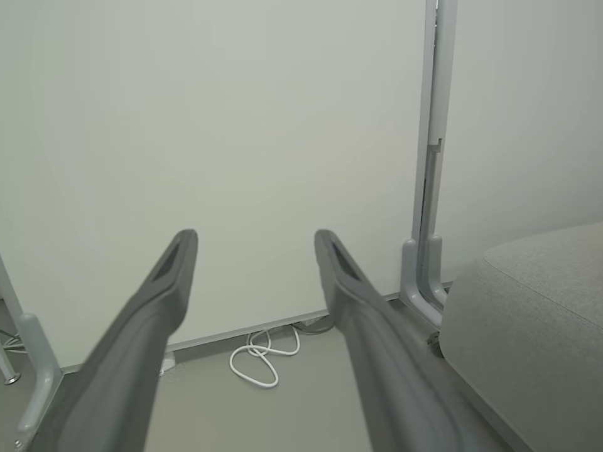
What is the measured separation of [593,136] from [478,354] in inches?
32.23

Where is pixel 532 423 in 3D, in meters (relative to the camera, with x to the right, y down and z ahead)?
(0.332, 0.284, 0.464)

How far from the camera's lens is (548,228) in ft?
3.323

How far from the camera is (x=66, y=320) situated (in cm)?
64.2

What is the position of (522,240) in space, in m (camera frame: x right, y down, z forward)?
(0.414, 0.027, 0.613)

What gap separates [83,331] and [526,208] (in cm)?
123.9

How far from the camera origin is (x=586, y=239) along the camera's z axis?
554mm

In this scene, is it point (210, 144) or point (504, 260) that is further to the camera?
point (210, 144)

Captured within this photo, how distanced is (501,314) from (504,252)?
125 mm

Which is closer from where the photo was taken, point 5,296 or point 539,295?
point 539,295

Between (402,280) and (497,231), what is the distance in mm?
321

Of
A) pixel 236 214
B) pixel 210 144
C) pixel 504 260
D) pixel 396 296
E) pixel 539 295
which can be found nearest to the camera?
pixel 539 295

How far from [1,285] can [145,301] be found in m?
0.788

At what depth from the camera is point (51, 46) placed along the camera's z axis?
0.471 metres

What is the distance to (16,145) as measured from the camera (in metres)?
0.501

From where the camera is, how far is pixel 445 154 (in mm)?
803

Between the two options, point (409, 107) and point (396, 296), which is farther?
point (396, 296)

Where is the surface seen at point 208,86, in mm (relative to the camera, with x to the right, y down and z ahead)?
(-181, -275, 578)

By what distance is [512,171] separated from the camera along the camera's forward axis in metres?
0.887

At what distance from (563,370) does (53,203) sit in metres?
0.874

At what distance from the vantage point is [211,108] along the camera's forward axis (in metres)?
0.593

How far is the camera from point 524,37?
752 mm

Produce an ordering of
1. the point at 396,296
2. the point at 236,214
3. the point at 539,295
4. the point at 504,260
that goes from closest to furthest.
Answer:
the point at 539,295, the point at 504,260, the point at 236,214, the point at 396,296
